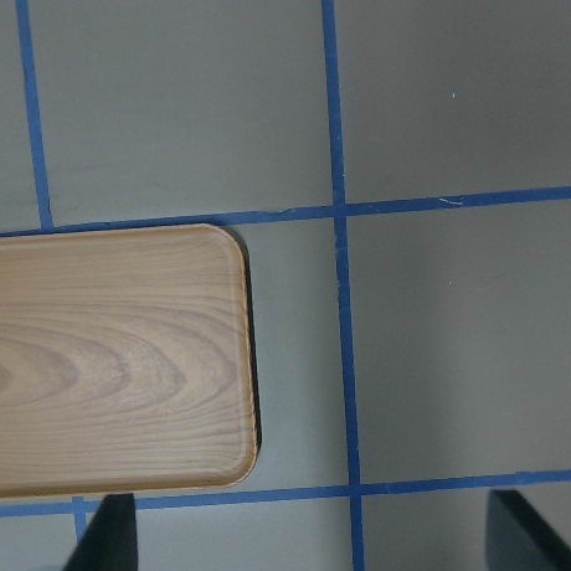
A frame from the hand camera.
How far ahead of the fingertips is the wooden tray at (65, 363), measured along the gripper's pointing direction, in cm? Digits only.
32.9
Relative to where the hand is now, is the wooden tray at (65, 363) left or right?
left
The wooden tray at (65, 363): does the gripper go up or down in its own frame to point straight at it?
down
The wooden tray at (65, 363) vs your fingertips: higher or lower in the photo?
higher
